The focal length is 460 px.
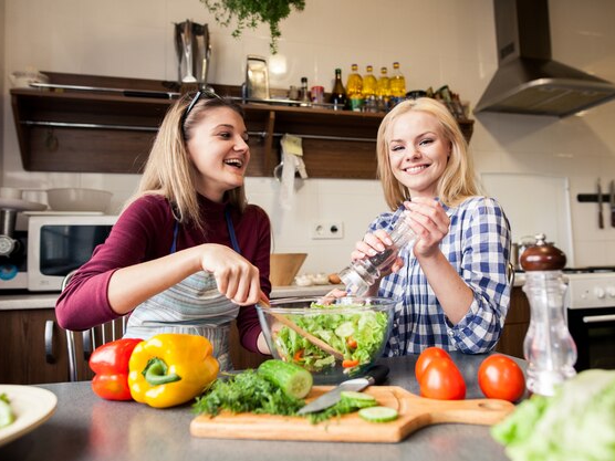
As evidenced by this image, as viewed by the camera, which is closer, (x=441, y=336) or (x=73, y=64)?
(x=441, y=336)

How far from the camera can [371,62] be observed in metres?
3.03

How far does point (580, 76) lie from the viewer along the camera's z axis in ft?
8.89

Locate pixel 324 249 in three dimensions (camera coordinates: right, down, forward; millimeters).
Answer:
(108, 118, 2850)

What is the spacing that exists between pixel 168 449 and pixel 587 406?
1.51 ft

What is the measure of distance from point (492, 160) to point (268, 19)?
184 cm

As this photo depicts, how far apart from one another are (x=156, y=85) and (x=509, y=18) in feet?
7.81

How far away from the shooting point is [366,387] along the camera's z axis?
2.45 feet

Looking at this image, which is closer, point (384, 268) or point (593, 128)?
point (384, 268)

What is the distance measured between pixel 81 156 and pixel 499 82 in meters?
2.58

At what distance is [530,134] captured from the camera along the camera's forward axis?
3.27 meters

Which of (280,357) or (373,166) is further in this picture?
(373,166)

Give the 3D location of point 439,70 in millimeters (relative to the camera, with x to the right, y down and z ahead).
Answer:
(919, -1114, 3147)

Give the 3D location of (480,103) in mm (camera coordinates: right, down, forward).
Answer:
(1154, -848, 3014)

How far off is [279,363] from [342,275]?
36 centimetres

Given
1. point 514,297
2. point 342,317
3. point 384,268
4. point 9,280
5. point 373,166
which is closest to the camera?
point 342,317

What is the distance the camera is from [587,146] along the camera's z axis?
3.35 m

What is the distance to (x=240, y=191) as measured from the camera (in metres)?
1.51

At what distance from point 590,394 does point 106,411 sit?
0.66 m

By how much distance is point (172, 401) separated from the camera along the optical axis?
0.71 meters

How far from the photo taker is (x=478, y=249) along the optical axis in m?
1.14

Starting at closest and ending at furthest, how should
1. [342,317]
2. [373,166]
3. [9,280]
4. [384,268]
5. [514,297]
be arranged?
[342,317] → [384,268] → [9,280] → [514,297] → [373,166]

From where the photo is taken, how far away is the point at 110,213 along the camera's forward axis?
2527 mm
